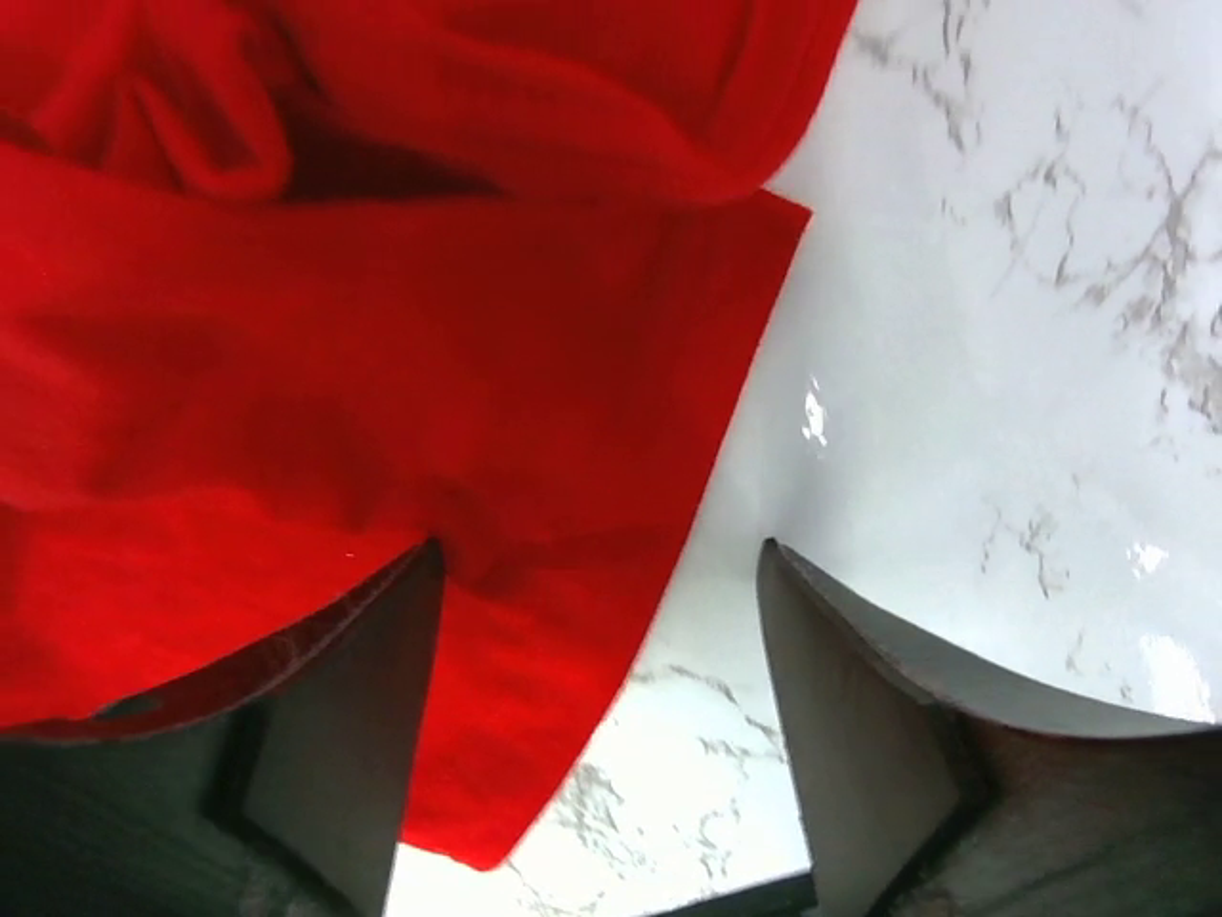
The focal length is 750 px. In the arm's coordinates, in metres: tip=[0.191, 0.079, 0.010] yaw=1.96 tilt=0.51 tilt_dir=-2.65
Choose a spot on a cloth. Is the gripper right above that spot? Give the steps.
Cloth: pixel (371, 277)
Spot straight below the gripper: (597, 564)
Error right in the image ≈ -0.036 m
Error up in the image ≈ 0.057 m
Image right, in the arm's axes = (cos(yaw), sin(yaw)) = (cos(1.96), sin(1.96)) = (-0.379, 0.925)
Image up, in the arm's axes = (-sin(yaw), cos(yaw)) = (-0.925, -0.379)
Move = error right × image right + error up × image up = -0.036 × (-0.379, 0.925) + 0.057 × (-0.925, -0.379) = (-0.039, -0.055) m
Goal = tip + move = (0.191, 0.079) + (-0.039, -0.055) = (0.152, 0.024) m
Distance to move = √((-0.039)² + (-0.055)²) = 0.067 m
Lined up (within 0.02 m)? 0.067 ≥ 0.02, so no
